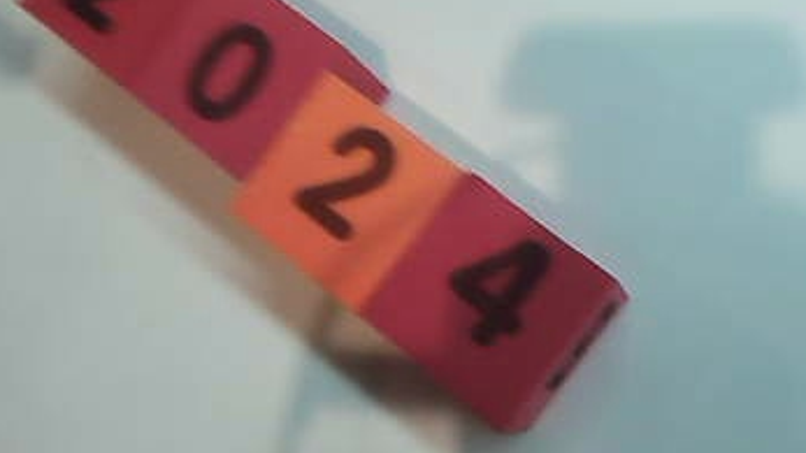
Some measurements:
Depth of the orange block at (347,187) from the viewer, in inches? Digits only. 11.8
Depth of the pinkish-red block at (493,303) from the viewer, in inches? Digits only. 11.1
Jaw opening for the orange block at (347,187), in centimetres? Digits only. 5.0
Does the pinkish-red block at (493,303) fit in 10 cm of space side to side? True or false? true
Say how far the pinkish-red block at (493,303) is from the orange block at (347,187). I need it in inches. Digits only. 2.1
